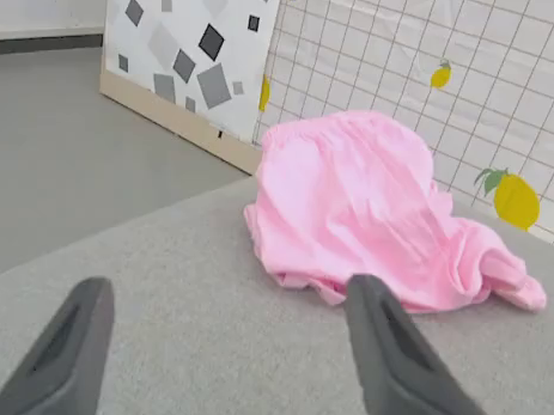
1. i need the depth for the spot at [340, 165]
Roughly 15.1 inches from the viewpoint.
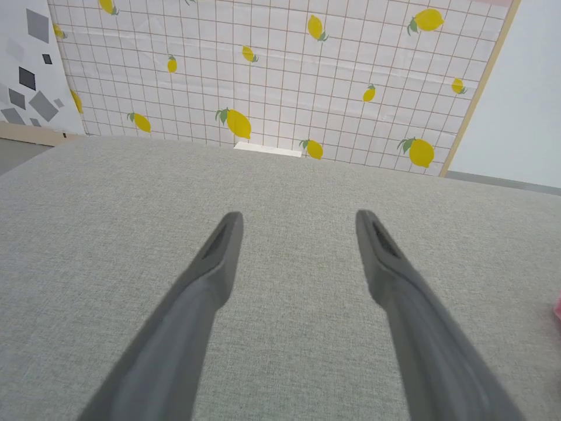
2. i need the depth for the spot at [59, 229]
Roughly 10.2 inches from the viewpoint.
